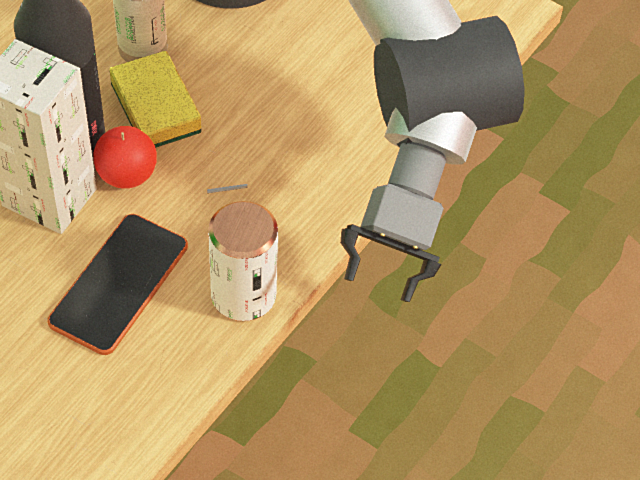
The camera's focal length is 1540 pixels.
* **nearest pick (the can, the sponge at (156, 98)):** can
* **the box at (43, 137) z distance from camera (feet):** 4.8
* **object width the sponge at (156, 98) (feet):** 0.2
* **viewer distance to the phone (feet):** 5.1
